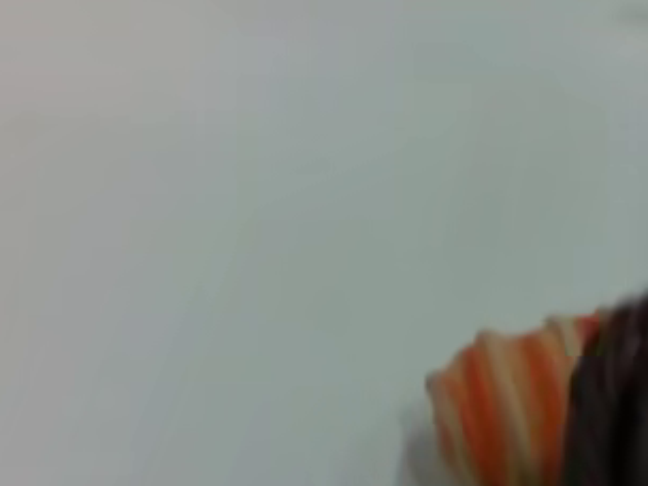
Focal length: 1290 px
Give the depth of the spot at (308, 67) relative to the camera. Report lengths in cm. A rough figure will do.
47cm
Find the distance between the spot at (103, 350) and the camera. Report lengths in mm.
393mm
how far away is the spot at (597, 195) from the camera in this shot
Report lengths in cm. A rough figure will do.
42cm
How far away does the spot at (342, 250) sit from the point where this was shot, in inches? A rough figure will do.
16in
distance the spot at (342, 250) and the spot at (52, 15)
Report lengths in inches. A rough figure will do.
6in
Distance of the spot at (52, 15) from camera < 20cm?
No
